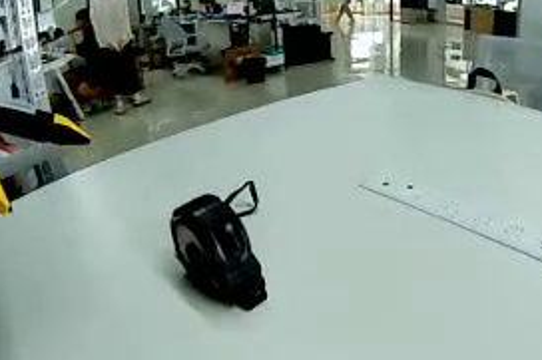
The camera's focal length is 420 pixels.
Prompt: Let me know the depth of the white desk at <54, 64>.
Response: about 316.4cm

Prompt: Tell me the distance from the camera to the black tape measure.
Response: about 34.8cm

